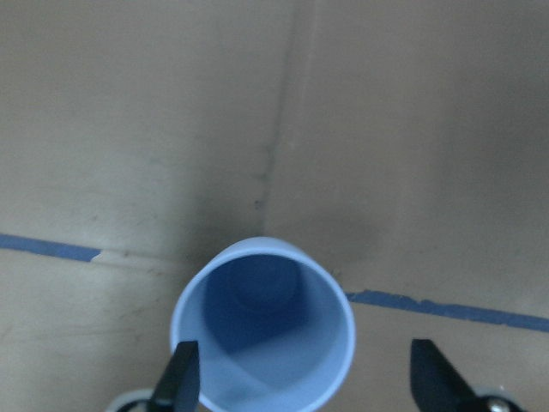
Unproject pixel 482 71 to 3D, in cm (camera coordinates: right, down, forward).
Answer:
(13.8, -9.1, 26.8)

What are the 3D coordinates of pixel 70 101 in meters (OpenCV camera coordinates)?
(-0.137, -0.069, 0.262)

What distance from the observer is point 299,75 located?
10.43 inches

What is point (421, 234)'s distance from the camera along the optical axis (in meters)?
0.28

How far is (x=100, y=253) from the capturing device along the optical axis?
270mm

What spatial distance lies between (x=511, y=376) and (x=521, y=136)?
0.564 ft

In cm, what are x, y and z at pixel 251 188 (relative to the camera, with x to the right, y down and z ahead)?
(-1.8, -1.2, 27.0)

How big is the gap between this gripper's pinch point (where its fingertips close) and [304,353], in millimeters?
59

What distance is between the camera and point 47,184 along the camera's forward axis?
0.870 ft

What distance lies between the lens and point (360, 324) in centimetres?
27.9

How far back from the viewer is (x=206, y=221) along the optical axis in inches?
10.65

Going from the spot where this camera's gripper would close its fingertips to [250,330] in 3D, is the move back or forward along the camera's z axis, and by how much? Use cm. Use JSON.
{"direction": "forward", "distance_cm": 9.1}

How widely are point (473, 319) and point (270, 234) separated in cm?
15.7

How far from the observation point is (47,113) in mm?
262

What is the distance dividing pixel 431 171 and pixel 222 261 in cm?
17.3

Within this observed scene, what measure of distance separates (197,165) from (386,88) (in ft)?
0.45

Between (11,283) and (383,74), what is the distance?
28.9 cm

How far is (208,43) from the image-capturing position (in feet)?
0.86

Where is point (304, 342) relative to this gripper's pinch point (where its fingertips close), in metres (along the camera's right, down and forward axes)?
(0.003, 0.019, 0.064)

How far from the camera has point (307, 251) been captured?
0.900 ft

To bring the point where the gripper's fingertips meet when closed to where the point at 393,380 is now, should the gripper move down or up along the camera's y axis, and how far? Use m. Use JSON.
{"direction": "down", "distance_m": 0.067}

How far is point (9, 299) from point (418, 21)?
334mm
